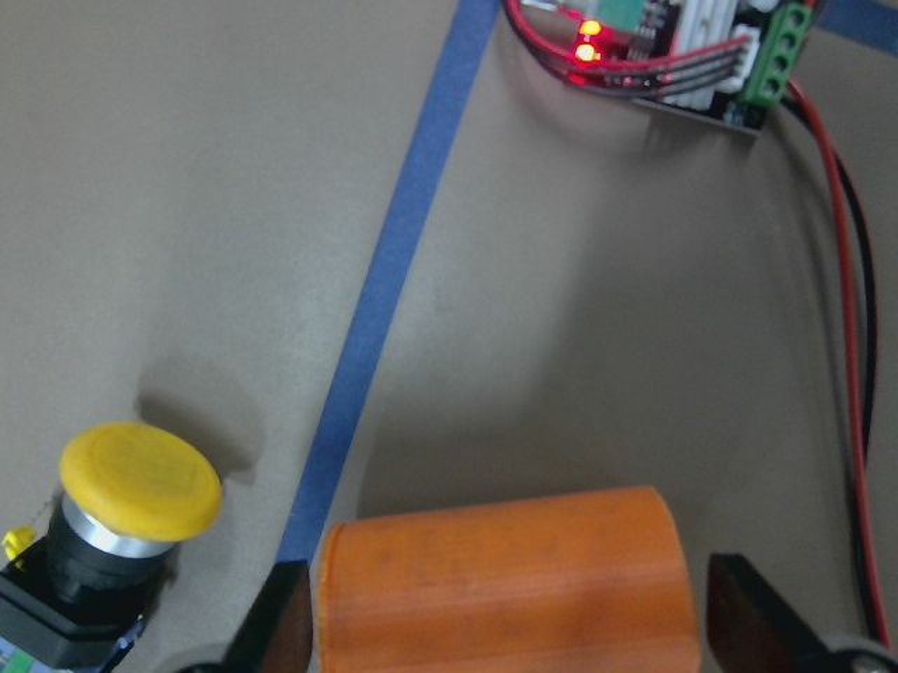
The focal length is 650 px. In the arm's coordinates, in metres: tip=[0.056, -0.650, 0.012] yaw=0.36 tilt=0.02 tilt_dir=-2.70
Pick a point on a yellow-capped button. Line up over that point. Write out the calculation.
Yellow-capped button: at (132, 476)
Where the gripper would land: (503, 572)
Error right in the picture ≈ -0.087 m
Error up in the picture ≈ 0.027 m
Picture right, in the arm's axes = (cos(yaw), sin(yaw)) = (cos(0.36), sin(0.36)) = (0.936, 0.352)
Picture up, in the arm's axes = (-sin(yaw), cos(yaw)) = (-0.352, 0.936)
Move = error right · picture right + error up · picture up = -0.087 · (0.936, 0.352) + 0.027 · (-0.352, 0.936) = (-0.091, -0.005) m
Target = tip + move = (0.056, -0.650) + (-0.091, -0.005) = (-0.035, -0.655) m
Length of the move = √((-0.091)² + (-0.005)²) = 0.091 m
Already lined up (within 0.02 m)? 0.091 ≥ 0.02, so no
